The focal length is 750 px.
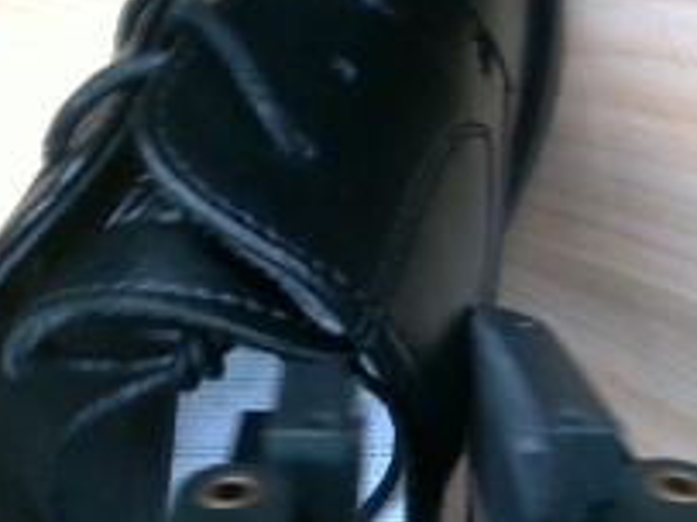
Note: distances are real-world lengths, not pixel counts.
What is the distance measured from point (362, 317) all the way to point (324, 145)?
22 millimetres

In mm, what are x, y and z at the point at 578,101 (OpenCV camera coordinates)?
(56, -39, 185)

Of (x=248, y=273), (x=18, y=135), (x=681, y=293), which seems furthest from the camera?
(x=18, y=135)

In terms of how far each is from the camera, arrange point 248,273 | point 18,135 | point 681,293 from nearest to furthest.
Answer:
1. point 248,273
2. point 681,293
3. point 18,135

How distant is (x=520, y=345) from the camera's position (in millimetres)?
90

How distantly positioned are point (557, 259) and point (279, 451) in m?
0.12

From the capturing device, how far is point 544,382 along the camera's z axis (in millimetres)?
81

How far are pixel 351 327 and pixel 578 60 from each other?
13.3cm

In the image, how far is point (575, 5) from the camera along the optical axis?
0.19 metres

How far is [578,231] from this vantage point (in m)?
0.18

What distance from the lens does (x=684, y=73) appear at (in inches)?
6.99

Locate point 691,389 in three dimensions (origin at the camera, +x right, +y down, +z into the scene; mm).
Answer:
(75, 28, 159)

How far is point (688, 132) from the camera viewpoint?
174 mm

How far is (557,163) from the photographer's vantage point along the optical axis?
0.598 ft

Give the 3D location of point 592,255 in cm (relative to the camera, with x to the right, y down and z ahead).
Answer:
(5.7, -0.1, 17.4)

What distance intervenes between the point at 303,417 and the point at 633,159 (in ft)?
0.43

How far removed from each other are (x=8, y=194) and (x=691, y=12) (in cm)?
20.2

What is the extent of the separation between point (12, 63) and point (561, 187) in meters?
0.18

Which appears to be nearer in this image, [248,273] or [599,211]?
[248,273]

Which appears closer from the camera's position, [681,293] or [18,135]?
[681,293]

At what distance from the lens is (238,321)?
82 millimetres

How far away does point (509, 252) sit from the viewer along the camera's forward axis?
7.11 inches
